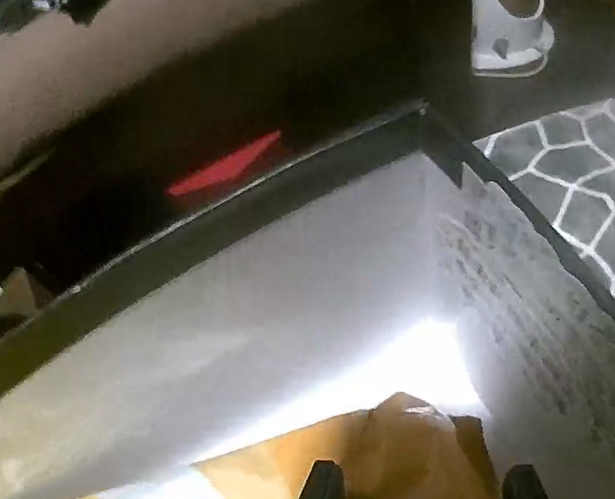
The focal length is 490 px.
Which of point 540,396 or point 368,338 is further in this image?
point 368,338

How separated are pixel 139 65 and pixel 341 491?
0.59 m

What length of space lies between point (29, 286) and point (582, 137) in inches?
28.34

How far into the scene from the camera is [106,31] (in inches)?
20.84

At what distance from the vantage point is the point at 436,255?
5.66 inches

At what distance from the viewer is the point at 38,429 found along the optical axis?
0.13 meters

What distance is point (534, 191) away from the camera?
0.749 ft

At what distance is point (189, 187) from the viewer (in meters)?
0.76

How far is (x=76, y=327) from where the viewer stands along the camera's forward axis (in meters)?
0.11

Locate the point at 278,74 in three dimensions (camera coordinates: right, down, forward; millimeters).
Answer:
(-50, -249, 676)

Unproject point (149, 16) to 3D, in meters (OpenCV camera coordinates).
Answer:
(-0.203, -0.287, 0.536)

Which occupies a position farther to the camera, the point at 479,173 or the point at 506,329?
the point at 506,329

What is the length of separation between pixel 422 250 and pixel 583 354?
0.217 feet

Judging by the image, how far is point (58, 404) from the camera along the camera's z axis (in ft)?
0.41

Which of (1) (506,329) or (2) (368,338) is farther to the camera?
(2) (368,338)

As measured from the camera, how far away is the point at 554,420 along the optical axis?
0.360 ft

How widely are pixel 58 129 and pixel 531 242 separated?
2.105ft
